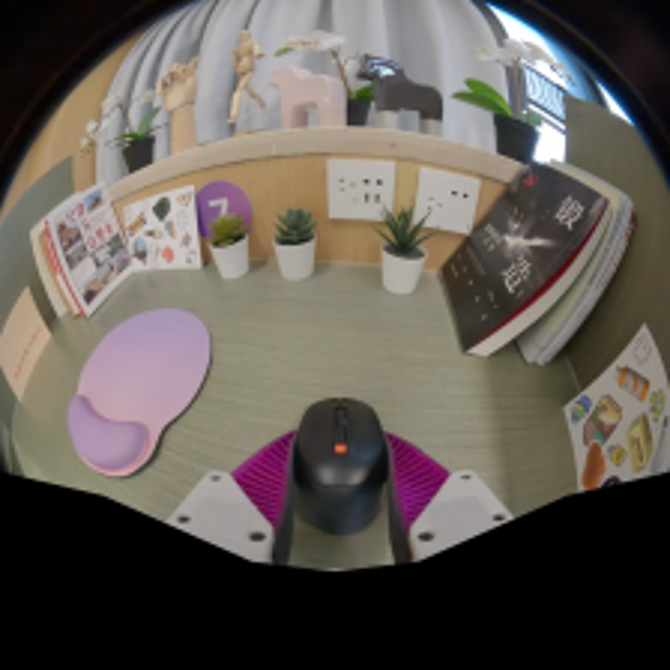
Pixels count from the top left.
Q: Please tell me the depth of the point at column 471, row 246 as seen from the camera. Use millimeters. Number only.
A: 316
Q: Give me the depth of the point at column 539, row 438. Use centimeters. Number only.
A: 18.2
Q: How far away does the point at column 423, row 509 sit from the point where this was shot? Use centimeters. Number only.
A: 7.5
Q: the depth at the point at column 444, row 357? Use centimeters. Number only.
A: 26.3
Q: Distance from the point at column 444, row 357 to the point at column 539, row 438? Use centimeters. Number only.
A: 14.3
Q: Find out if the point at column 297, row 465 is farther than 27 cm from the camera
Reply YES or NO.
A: NO
